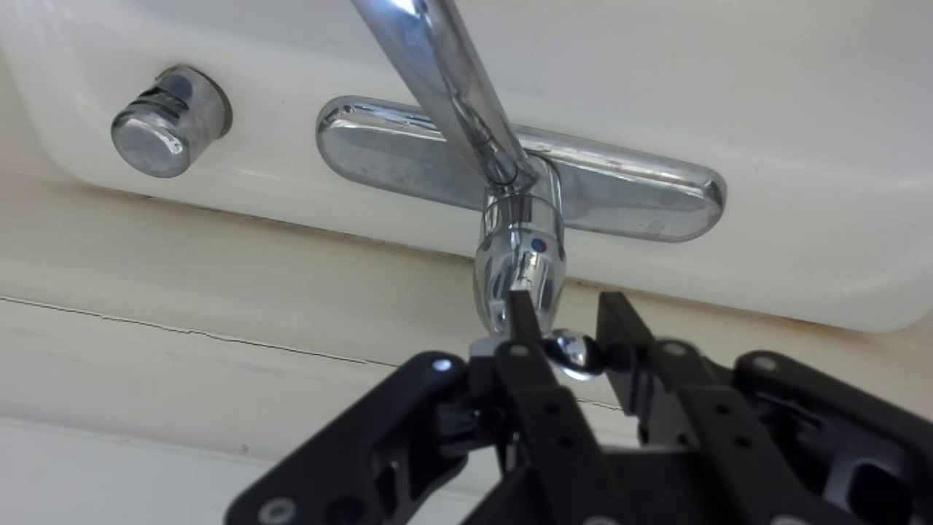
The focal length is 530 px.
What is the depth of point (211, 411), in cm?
32.4
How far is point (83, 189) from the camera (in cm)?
39.4
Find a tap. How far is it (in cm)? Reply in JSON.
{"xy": [416, 26], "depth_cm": 16.4}
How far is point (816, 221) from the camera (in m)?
0.358
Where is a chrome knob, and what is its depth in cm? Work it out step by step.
Pixel: (176, 117)
Opposite edges: (128, 163), (214, 83)
Span in pixels = √((214 - 128)² + (163 - 83)²) = 117 px
True span ≈ 6.7 cm
Depth = focal length · true span / span in pixels = 530 · 6.7 / 117 = 30.4 cm
